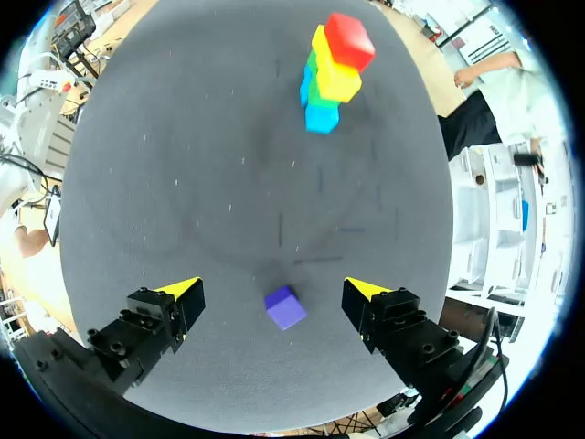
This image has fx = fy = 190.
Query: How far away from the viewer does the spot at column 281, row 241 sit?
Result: Approximately 20.1 centimetres.
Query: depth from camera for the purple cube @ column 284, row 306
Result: Approximately 16.7 centimetres.
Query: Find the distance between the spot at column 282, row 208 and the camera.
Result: Approximately 20.3 centimetres.
